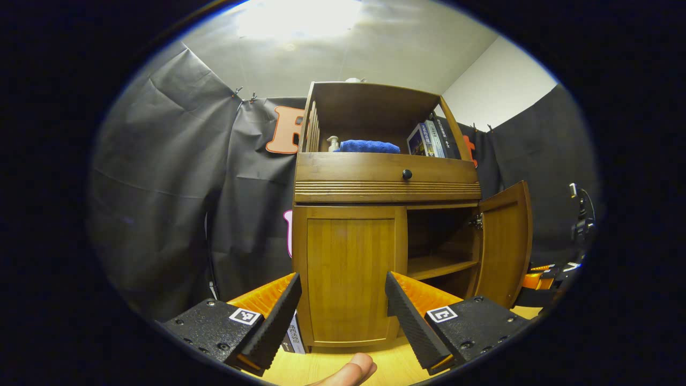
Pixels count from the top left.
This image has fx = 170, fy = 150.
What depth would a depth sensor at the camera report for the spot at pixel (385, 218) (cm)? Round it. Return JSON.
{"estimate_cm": 40}
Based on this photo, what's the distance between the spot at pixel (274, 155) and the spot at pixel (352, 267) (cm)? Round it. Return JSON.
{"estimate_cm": 71}
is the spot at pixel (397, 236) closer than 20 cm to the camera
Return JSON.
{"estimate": false}
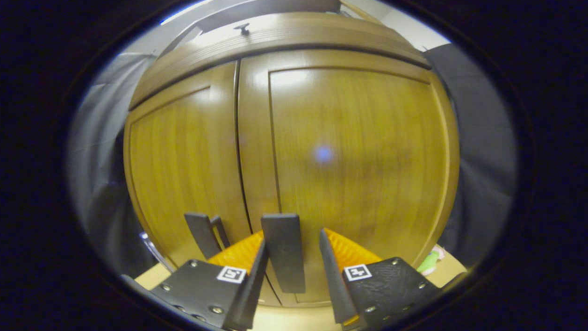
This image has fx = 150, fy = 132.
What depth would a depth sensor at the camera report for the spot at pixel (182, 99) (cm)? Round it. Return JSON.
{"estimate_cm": 13}
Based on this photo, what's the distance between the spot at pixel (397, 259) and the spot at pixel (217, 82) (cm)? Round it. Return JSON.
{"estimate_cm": 24}
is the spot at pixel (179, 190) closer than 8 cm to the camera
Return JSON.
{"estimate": false}
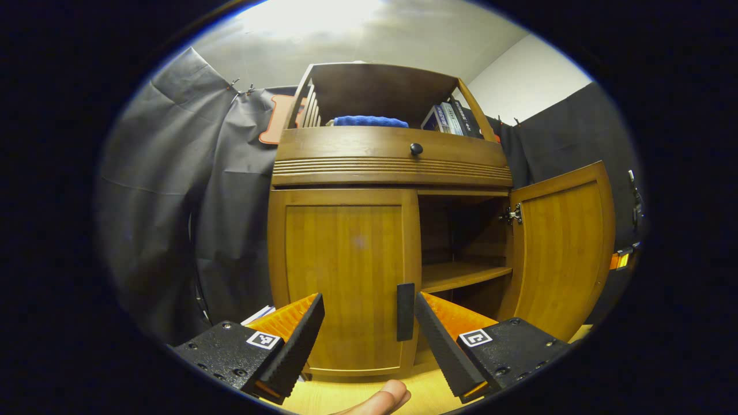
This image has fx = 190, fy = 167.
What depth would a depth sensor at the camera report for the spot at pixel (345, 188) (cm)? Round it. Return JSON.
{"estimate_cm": 33}
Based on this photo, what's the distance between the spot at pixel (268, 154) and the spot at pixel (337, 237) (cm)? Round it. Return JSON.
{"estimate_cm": 63}
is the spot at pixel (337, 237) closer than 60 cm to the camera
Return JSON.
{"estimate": true}
